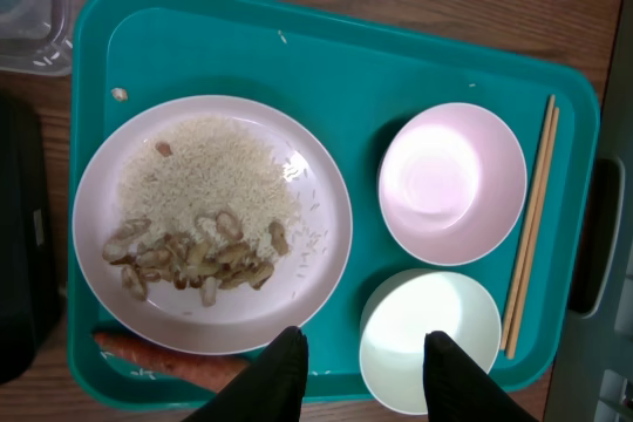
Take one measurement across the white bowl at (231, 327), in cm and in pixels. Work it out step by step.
True size ~ 18.6 cm
Opposite edges: (91, 288), (331, 160)
Size in the image = sqrt((331 - 91)**2 + (288 - 160)**2) = 272 px
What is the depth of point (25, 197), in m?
0.227
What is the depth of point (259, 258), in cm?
28.9
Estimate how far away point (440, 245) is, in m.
0.310
